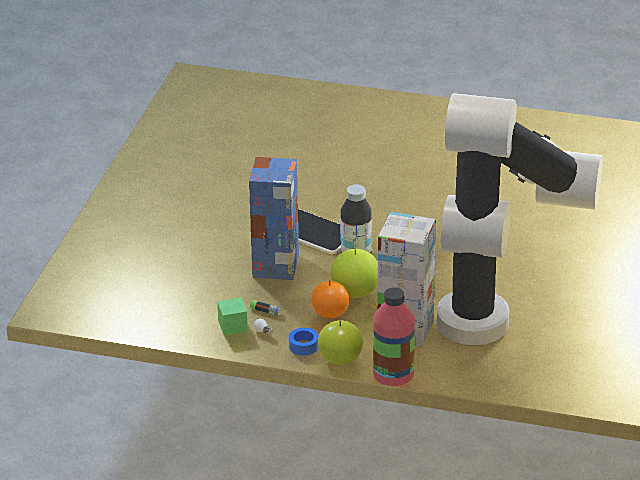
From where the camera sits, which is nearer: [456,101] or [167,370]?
[456,101]

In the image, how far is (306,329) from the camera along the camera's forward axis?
3.576m

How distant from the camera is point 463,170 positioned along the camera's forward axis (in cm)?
343.3

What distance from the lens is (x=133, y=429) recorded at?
4.397 metres

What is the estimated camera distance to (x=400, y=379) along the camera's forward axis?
3482mm

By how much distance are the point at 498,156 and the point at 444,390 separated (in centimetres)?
36.7

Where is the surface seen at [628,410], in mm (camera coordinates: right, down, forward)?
(464, 257, 3431)

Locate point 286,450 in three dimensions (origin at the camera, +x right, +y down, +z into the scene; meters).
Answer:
(-0.064, 0.401, 4.340)

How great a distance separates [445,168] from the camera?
13.091 feet

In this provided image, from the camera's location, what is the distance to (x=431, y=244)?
3.509m

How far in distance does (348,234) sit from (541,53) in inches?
77.36

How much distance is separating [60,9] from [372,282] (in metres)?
2.357

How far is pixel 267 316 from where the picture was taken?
363.8 centimetres

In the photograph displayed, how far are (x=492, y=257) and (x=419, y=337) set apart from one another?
0.566 ft

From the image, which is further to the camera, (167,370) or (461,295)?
(167,370)

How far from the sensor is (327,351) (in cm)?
349.9

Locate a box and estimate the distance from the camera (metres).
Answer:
[409,266], 3.486 metres

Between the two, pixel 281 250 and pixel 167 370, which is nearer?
pixel 281 250
